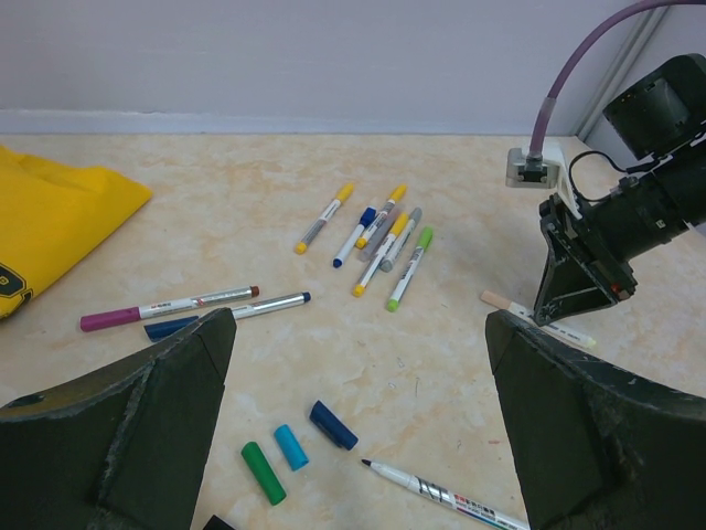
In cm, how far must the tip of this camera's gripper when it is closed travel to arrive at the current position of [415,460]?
21.6

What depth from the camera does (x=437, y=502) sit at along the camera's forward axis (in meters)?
0.301

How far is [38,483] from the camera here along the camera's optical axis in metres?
0.061

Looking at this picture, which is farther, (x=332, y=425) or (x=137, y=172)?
(x=137, y=172)

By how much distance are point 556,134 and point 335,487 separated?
842 millimetres

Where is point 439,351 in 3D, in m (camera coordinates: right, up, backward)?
(0.075, -0.079, -0.398)

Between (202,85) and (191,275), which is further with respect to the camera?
(202,85)

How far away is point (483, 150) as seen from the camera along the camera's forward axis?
28.42 inches

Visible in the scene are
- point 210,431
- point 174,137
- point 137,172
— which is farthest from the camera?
point 174,137

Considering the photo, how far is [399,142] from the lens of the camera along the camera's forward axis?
26.62 inches

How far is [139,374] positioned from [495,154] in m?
0.725

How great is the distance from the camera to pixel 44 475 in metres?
0.061

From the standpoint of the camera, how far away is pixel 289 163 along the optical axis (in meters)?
0.567

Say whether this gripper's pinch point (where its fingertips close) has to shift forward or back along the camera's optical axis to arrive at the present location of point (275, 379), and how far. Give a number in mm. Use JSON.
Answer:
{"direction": "forward", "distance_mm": 193}

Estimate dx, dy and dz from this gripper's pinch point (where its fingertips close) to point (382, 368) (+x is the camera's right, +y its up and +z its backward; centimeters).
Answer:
(1.9, -6.9, -22.2)

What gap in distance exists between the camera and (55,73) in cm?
49.8

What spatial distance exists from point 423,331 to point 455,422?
9.1 cm

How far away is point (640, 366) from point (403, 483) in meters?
0.298

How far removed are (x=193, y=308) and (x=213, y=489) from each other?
0.150 metres

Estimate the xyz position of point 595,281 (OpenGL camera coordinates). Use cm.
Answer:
(20.8, -1.3, -37.6)

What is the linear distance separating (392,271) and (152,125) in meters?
0.375

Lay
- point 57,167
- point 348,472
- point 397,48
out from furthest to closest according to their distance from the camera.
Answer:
point 397,48
point 57,167
point 348,472

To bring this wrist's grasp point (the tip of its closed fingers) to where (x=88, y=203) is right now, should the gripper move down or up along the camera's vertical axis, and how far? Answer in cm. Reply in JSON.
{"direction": "up", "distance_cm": 7.3}

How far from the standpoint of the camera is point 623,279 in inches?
14.37

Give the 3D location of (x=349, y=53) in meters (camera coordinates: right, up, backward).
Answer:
(-0.014, 0.300, -0.607)

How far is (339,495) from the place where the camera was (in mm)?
291

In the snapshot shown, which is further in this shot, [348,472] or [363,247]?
[363,247]
